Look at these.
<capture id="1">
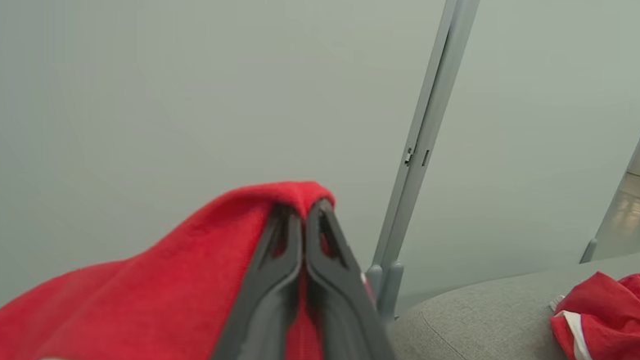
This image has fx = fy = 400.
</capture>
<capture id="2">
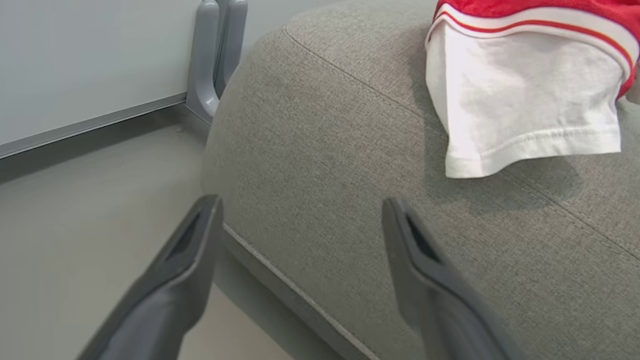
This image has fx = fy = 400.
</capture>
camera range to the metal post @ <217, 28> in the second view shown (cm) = 64.2
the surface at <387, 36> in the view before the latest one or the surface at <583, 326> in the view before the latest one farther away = surface at <387, 36> in the view before the latest one
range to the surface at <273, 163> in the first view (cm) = 63.5
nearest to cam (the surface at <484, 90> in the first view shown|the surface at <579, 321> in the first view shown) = surface at <579, 321> in the first view shown
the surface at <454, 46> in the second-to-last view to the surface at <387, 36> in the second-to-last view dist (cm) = 16.4
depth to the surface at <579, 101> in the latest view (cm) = 25.1
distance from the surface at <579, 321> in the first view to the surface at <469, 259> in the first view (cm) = 61.8
